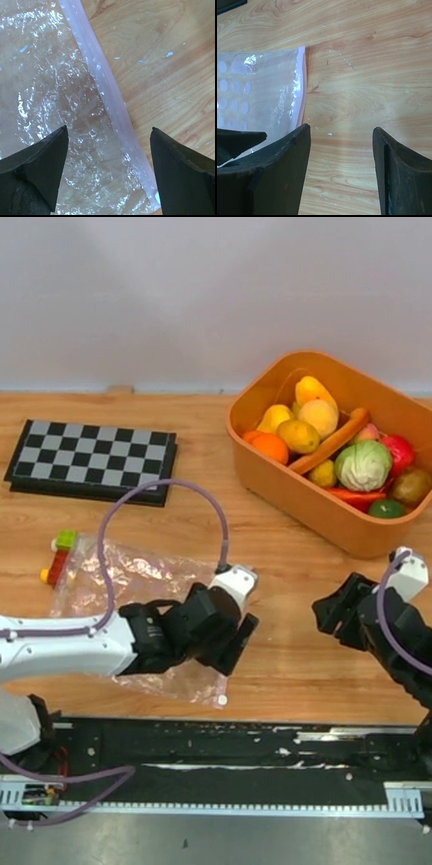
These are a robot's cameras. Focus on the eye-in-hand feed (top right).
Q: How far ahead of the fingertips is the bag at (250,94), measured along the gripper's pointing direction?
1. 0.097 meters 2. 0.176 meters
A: 2
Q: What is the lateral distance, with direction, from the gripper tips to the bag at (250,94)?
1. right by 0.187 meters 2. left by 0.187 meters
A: 2
